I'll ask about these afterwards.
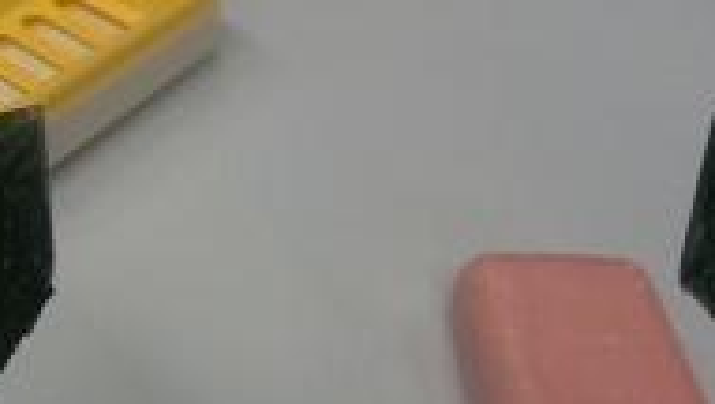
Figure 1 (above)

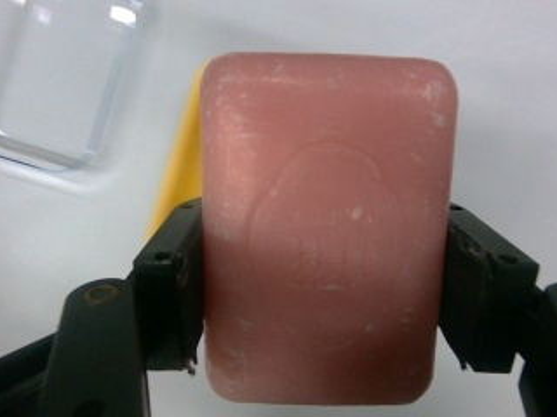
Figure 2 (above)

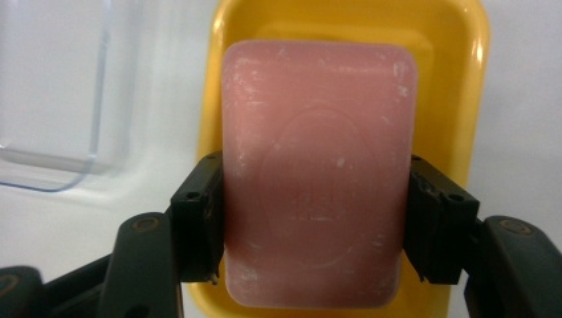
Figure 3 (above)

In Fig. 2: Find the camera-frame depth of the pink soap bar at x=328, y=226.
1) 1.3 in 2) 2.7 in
2)
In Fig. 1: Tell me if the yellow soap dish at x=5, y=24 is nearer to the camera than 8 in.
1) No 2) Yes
1)
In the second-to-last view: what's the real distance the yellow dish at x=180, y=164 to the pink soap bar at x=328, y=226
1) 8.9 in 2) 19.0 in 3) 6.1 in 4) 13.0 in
3)
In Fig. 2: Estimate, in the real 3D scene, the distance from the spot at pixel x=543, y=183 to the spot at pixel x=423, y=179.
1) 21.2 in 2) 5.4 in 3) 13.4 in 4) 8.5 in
4)
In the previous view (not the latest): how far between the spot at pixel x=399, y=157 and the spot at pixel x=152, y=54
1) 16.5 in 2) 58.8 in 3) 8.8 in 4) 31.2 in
3)
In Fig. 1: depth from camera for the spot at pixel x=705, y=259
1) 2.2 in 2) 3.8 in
2)
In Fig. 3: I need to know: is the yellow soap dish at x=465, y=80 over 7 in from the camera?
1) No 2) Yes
1)
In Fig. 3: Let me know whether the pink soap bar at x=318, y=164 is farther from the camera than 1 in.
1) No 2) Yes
2)
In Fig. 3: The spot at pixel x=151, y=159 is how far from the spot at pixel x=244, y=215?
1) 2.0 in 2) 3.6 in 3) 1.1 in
2)
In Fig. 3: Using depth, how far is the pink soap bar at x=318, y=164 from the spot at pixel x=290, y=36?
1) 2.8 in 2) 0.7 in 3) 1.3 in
1)
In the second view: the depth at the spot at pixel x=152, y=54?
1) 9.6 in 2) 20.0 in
1)
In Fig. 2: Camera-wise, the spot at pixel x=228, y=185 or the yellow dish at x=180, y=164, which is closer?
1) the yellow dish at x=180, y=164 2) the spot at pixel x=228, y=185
2)
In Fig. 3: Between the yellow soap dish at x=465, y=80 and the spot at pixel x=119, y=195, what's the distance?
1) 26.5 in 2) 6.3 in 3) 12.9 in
2)
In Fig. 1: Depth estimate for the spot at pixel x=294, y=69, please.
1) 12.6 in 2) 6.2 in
1)
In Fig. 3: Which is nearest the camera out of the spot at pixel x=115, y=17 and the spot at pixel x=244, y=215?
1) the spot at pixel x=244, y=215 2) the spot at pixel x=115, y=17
1)
